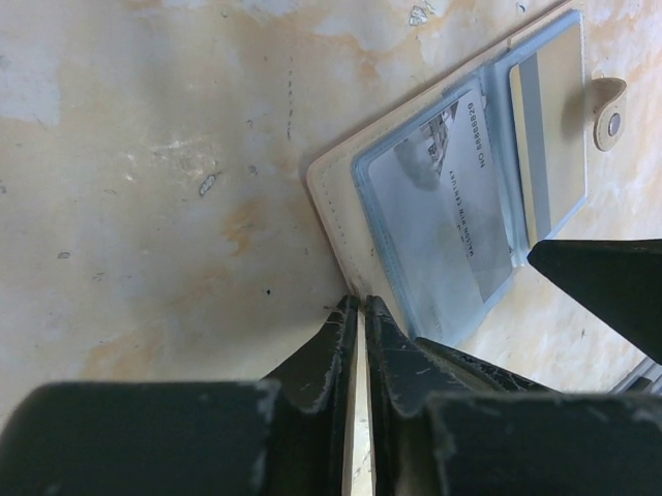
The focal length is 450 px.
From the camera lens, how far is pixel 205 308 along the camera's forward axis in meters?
0.122

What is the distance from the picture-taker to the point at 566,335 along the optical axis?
10.76 inches

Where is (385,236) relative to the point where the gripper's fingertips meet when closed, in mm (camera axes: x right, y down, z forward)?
(9, -23, 2)

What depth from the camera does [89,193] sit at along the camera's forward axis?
0.100 m

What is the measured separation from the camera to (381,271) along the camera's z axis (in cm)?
15.4

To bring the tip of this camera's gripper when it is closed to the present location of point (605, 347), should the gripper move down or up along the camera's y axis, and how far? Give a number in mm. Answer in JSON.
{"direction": "down", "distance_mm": 57}

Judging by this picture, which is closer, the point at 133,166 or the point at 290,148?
the point at 133,166

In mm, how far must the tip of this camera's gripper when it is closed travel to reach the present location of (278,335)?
29

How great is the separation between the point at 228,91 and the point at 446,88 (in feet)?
0.260

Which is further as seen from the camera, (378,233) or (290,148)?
(378,233)

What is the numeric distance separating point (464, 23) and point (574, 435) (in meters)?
0.155

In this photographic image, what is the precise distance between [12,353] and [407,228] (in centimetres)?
11.4

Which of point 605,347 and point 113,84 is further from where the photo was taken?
point 605,347

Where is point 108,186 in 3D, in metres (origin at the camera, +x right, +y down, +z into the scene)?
(-0.049, -0.014, 0.101)

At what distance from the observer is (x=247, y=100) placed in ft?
0.376

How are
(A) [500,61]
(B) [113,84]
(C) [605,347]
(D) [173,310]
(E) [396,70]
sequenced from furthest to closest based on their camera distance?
(C) [605,347], (A) [500,61], (E) [396,70], (D) [173,310], (B) [113,84]

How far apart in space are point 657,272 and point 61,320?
0.606 feet

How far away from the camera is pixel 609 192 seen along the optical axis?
0.854 feet

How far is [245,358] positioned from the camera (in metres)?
0.134

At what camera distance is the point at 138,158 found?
0.103m

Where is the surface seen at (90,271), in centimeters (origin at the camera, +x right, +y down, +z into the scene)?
(-5.4, 0.5, 10.3)

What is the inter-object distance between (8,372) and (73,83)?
2.46 inches

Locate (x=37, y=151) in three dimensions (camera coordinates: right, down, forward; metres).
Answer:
(-0.058, -0.019, 0.092)

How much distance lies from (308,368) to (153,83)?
0.233ft

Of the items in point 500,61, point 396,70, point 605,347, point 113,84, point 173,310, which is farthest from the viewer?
point 605,347

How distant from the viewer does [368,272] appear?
0.496 feet

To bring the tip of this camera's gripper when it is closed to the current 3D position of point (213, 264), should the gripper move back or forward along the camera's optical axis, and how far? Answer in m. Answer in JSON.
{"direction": "back", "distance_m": 0.028}
